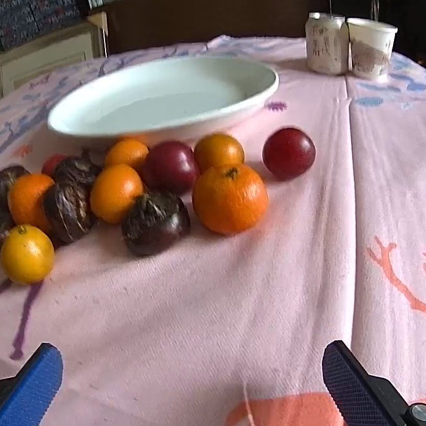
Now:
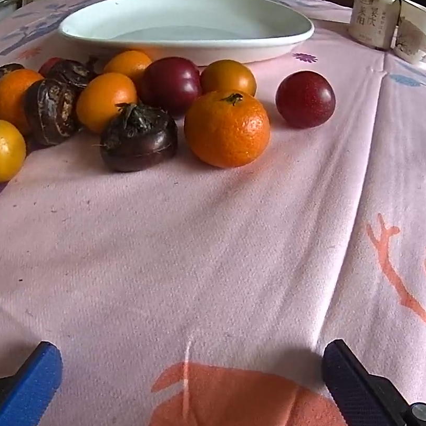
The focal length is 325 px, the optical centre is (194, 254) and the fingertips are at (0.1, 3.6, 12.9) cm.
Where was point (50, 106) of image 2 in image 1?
[69, 207]
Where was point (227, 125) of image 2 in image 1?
[231, 198]
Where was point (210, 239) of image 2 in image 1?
[240, 295]
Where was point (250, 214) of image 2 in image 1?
[268, 266]
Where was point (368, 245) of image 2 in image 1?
[373, 265]
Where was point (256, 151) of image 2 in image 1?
[259, 213]
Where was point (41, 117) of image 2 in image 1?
[63, 219]
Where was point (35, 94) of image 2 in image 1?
[53, 198]
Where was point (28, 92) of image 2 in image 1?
[45, 196]
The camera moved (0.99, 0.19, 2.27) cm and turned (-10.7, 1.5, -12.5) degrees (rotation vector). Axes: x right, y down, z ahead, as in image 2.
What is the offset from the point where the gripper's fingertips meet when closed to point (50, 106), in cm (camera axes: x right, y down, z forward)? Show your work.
Match in image 1: (69, 207)
Lens distortion: too large to triangulate
Estimated depth ≈ 15.9 cm
Right of the camera ≈ -8.3 cm
Down from the camera ≈ -8.5 cm
Offset = (right, down, depth) - fingertips = (-8.3, -8.5, 15.9) - (0.1, 3.6, 12.9) = (-8.4, -12.1, 3.0) cm
Is that point where the fingertips would close? no
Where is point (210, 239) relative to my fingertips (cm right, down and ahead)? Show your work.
Match in image 1: (240, 295)
Lens distortion: small
Corrected for the turn = (240, 295) rotated by (10.7, -1.5, 12.5) degrees = (228, 242)
Parallax in x = 228 - 210 = 18 px
Pixels from centre = 228 - 194 = 34 px
Depth = (focal length · move right - pixels from centre · move ahead) / parallax = (325 · 0.99 - 34 · 2.27) / 18 = (321.75 - 77.18) / 18 = 244.57 / 18 = 13.6 cm
Right of the camera = (x - centre x) · depth / focal length = (210 - 194) · 13.6 / 325 = 0.7 cm
Down from the camera = (y - centre y) · depth / focal length = (239 - 254) · 13.6 / 325 = -0.6 cm
Offset = (right, down, depth) - fingertips = (0.7, -0.6, 13.6) - (0.1, 3.6, 12.9) = (0.6, -4.2, 0.7) cm
Is that point where the fingertips would close? no
